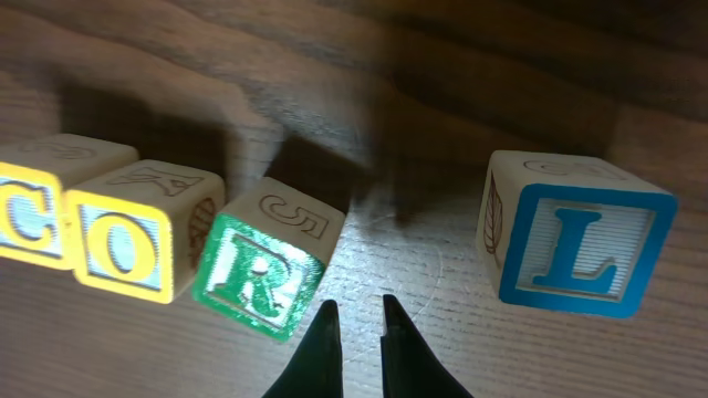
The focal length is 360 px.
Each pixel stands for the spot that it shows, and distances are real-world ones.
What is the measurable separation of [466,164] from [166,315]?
0.13 m

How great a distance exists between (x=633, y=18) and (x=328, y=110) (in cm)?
7.9

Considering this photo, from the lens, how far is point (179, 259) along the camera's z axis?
98 millimetres

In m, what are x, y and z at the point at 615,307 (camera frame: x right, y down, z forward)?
(0.059, 0.025, 0.079)

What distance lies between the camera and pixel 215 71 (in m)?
0.10

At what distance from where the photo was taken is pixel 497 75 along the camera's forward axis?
0.309ft

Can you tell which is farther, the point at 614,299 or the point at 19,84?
the point at 19,84

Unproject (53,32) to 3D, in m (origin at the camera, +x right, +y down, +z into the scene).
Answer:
(-0.091, -0.050, 0.109)

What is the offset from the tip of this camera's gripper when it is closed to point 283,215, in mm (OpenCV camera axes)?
(-18, -30, 3)

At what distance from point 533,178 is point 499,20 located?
0.04 metres

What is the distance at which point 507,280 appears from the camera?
8.1 cm

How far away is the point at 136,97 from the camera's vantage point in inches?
4.40

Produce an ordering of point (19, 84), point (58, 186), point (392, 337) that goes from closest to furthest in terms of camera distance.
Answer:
point (392, 337)
point (58, 186)
point (19, 84)

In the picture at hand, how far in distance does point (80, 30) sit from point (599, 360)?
196 millimetres

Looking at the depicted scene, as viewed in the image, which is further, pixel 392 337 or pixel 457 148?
pixel 457 148

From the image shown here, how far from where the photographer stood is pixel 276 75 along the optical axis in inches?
4.05

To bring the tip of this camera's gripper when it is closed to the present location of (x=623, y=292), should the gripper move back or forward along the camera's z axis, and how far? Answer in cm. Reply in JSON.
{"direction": "back", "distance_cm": 1.7}

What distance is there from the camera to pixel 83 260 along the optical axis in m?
0.10

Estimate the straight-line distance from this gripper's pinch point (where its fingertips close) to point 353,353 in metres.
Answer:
0.04

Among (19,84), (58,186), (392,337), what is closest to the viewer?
(392,337)

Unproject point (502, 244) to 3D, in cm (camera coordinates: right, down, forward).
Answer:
(3.5, 1.1, 8.3)

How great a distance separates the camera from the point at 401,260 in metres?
0.12

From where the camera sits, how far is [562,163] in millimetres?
90

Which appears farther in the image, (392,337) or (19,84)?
(19,84)

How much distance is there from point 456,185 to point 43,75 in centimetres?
13.5

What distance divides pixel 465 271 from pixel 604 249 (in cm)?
4.5

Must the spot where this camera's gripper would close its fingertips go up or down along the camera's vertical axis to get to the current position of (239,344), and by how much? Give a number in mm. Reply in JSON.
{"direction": "down", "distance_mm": 23}
